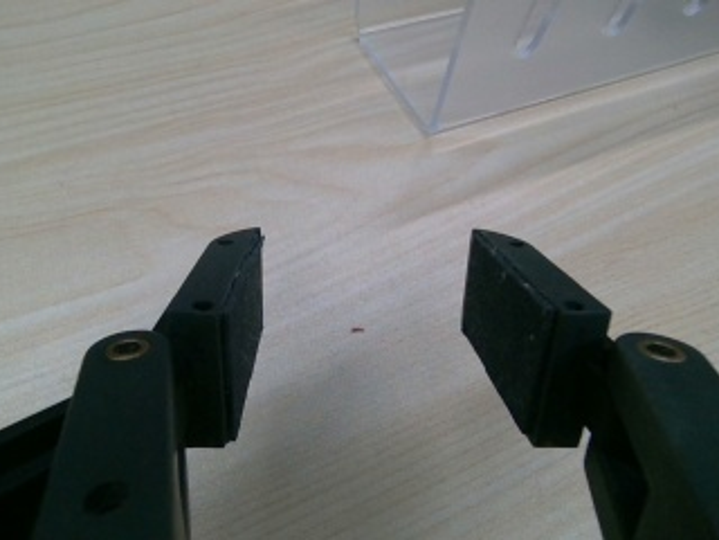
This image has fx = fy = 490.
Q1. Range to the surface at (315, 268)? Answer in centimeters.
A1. roughly 14.7 cm

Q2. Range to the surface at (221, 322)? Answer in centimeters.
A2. roughly 7.3 cm

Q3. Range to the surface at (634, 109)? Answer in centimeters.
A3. roughly 20.2 cm

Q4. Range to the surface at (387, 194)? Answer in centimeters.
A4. roughly 16.5 cm

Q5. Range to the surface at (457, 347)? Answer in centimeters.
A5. roughly 13.9 cm

